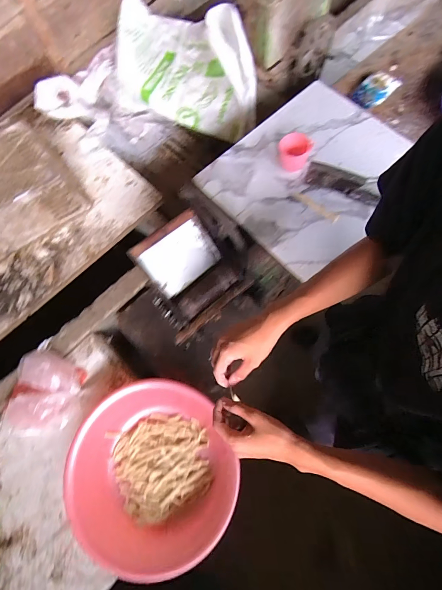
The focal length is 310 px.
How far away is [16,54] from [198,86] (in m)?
0.721

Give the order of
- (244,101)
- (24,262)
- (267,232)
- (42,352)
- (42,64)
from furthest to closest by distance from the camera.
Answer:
(42,64)
(244,101)
(24,262)
(42,352)
(267,232)

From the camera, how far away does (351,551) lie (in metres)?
1.077

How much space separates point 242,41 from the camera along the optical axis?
1040 mm

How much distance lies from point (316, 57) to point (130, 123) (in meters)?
0.816

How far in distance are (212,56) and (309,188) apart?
89.0 cm

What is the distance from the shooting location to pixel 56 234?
1.084 metres

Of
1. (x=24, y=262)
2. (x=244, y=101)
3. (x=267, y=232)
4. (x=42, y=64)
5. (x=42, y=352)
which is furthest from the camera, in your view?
(x=42, y=64)

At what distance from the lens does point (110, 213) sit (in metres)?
1.090

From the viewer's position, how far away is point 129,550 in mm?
713

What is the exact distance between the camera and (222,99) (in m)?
1.211

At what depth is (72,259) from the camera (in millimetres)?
1050

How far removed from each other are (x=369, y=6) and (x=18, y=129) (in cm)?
213.3

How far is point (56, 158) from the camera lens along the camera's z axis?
3.759 ft

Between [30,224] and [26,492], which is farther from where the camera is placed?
[30,224]

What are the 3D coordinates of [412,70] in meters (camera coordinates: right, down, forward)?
(0.559, -0.656, 0.902)

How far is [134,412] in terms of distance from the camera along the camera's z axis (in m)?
0.854

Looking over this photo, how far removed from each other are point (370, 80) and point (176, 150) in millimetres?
827

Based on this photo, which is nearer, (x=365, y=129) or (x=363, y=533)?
(x=365, y=129)

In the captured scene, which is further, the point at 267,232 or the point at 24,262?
the point at 24,262

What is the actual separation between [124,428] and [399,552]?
3.298ft

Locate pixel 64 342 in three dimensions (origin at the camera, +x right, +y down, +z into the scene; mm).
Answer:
(-495, 151, 978)

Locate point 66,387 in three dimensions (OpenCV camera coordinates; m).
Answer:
(-0.447, 0.268, 0.895)
